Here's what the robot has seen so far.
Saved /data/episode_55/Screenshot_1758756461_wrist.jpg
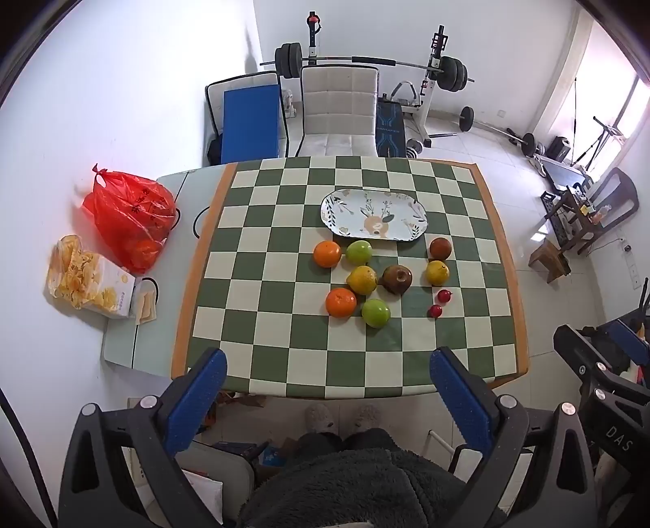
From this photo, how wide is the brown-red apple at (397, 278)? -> 2.5 inches
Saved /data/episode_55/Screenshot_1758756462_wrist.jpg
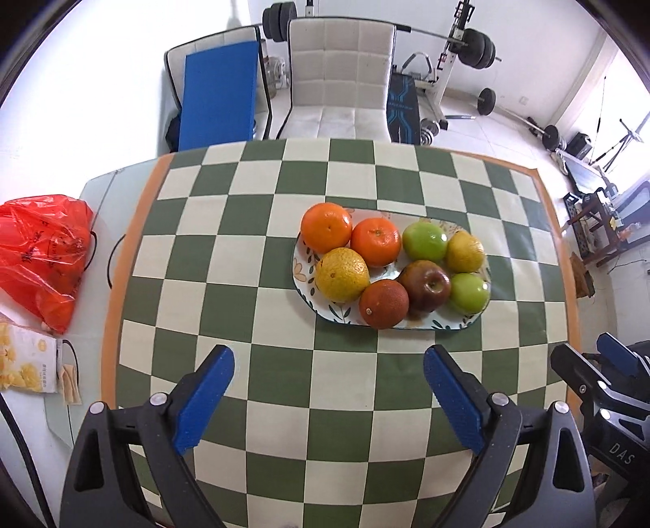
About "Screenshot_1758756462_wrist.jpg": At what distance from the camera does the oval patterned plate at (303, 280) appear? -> 11.7 inches
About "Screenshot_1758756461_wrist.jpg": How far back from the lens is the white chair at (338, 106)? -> 42.2 inches
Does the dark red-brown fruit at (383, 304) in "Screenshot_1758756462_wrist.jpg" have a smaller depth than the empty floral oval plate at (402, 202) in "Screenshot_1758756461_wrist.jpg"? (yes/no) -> yes
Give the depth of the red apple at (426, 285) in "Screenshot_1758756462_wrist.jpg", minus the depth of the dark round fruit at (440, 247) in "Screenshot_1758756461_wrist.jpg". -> -10.9 inches
